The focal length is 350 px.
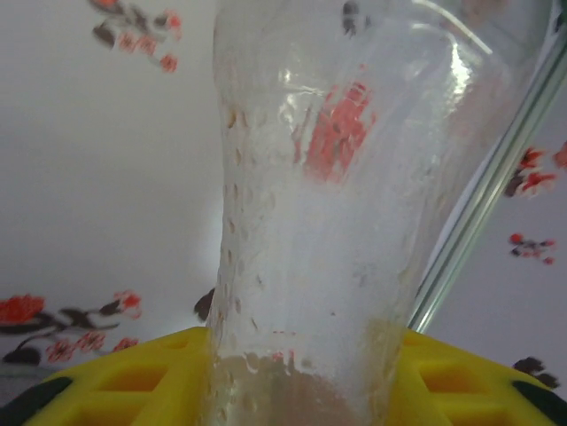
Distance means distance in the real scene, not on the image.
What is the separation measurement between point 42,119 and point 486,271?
2.121ft

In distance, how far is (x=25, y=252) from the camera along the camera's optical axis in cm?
25.0

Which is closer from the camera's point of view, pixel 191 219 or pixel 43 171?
pixel 43 171

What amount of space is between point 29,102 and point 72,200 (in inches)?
2.78

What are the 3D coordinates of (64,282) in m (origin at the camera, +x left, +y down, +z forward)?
(0.173, 0.055, 0.272)

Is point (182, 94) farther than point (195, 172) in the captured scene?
No

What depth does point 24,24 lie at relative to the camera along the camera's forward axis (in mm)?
208

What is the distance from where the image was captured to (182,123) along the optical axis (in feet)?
0.932

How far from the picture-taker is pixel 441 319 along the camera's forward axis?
61.9 centimetres

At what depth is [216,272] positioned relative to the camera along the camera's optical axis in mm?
356

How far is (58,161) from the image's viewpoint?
243 millimetres

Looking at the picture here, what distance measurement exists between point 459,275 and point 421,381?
0.636 meters

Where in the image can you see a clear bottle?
[327, 221]

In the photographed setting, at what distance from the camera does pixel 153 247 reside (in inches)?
12.07

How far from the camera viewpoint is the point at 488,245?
60.2cm

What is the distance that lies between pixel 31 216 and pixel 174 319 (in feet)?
0.528

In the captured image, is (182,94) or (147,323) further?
(147,323)

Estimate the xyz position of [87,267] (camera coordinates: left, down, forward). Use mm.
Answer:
(158, 44, 279)
